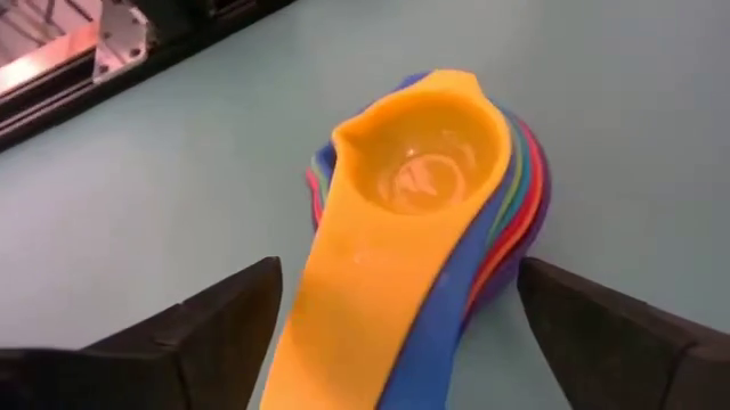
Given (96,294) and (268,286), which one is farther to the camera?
(96,294)

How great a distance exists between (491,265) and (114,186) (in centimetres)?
25.8

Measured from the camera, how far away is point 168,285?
202mm

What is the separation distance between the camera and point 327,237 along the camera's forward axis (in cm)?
10.7

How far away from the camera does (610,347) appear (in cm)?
7.1

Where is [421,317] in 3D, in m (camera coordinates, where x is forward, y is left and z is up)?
(0.092, -0.013, -0.027)

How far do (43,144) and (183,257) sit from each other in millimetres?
202

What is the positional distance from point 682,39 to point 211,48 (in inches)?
12.37

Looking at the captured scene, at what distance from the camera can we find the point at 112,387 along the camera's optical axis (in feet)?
0.148

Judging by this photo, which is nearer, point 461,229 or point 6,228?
point 461,229

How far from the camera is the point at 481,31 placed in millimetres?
231

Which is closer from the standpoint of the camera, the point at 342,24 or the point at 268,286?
the point at 268,286

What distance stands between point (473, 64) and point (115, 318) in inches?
9.84

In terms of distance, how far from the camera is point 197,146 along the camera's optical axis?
0.818 ft

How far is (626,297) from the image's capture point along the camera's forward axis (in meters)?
0.078

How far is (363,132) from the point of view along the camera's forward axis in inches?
4.74

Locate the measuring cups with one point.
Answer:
[439,188]

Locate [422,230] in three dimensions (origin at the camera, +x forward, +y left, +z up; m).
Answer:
(0.101, -0.015, -0.006)
